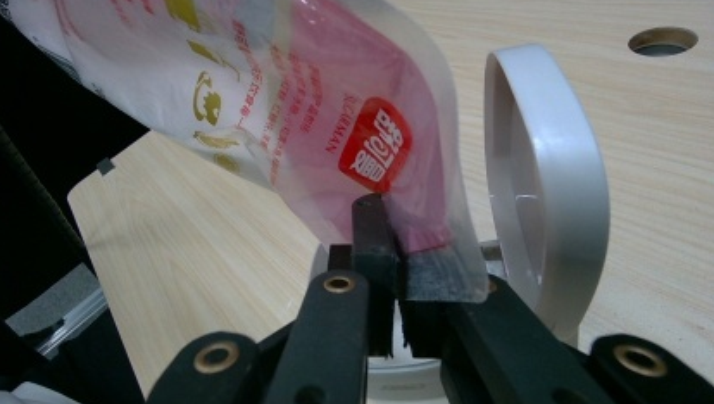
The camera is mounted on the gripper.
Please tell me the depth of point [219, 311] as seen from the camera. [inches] 12.1
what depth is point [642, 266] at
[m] 0.223
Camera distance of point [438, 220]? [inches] 3.1
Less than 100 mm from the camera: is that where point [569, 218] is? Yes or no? yes
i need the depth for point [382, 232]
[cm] 8.3
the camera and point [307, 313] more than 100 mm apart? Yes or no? no
